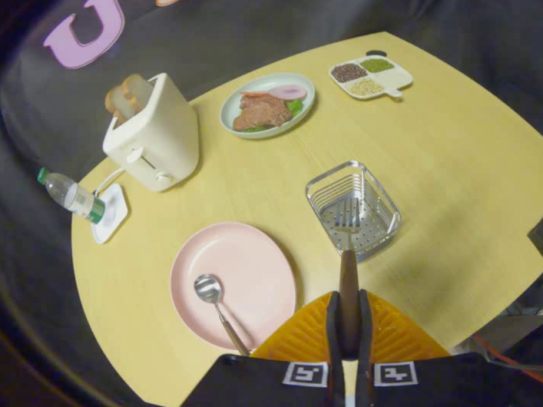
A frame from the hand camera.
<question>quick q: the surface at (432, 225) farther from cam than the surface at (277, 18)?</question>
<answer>No</answer>
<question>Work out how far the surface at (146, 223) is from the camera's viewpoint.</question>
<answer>467 millimeters</answer>
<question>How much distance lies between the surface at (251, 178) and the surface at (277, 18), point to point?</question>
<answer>548 millimeters</answer>
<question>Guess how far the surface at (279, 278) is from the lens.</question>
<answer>332 millimeters</answer>
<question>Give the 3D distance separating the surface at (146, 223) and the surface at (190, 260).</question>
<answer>163 millimeters</answer>
